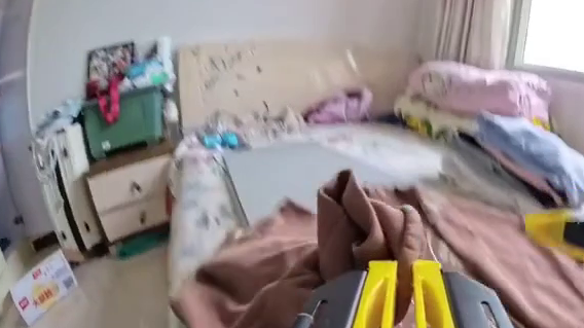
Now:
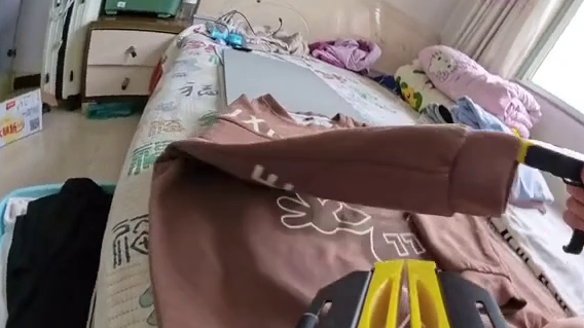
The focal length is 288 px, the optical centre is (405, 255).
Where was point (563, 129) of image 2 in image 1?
[576, 98]
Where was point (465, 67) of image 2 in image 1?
[459, 77]
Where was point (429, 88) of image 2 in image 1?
[433, 111]
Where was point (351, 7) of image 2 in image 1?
[323, 62]
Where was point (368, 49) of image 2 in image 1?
[358, 96]
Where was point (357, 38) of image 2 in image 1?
[343, 89]
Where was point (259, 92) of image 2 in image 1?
[275, 196]
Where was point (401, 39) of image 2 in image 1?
[384, 73]
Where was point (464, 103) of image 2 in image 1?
[482, 119]
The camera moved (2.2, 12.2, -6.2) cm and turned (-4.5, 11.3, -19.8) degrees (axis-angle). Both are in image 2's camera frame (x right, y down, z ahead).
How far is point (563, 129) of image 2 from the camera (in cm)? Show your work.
In image 1: (576, 98)
Lens distortion: too large to triangulate
Depth by eye ≈ 190.0 cm
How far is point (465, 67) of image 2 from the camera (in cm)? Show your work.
In image 1: (459, 77)
Lens distortion: too large to triangulate
Depth by eye ≈ 163.6 cm
